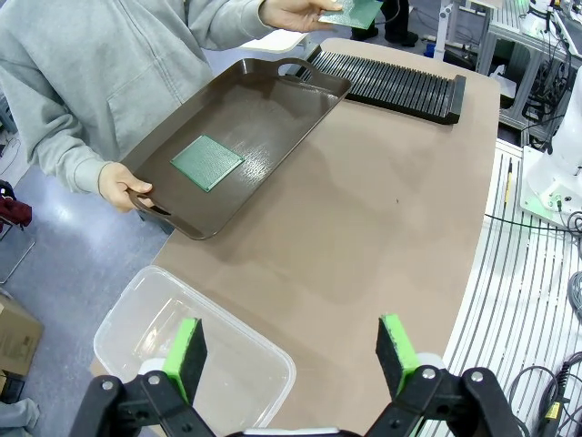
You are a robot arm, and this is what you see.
Operator: The point at (355, 146) or the tray at (264, 109), farther from camera?
Robot: The point at (355, 146)
Operator: What's the depth to the tub at (145, 309)?
Robot: 56.1 cm
Operator: How far does the point at (501, 255) lie from the point of view of this shot?
Robot: 68.6 cm
Operator: Does the camera see the point at (37, 412) from a shorter distance than the point at (83, 55)? Yes or no?
Robot: No
Operator: The point at (568, 204) — depth?
Robot: 66.3 cm
Operator: The point at (427, 25) vs the point at (110, 170), which is nearer the lens?
Robot: The point at (110, 170)
